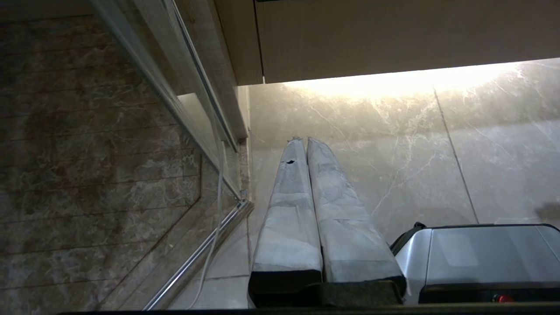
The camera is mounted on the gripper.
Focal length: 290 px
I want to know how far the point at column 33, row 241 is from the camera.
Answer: ~70.3 cm.
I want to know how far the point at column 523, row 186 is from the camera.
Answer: ~74.6 cm.
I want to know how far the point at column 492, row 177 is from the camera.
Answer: ~75.6 cm.
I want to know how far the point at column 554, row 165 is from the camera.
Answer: ~76.2 cm.
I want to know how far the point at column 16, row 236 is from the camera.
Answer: ~71.0 cm.
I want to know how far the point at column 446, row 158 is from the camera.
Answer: ~77.8 cm.
